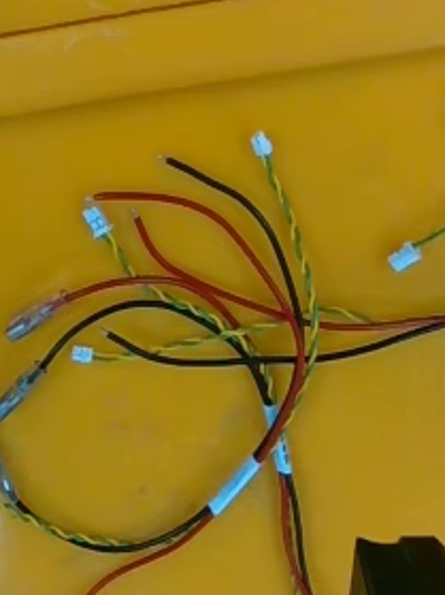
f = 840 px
### Compute the depth of point 158,352 in camera coordinates. Give it in inches.
9.9 inches

### how about point 305,129, is it farther than 5 inches from the camera
yes

### is the camera less than 5.2 inches away from point 3,325
no

### Say how far point 305,129 is from point 3,325. Give it in inches.
4.1 inches

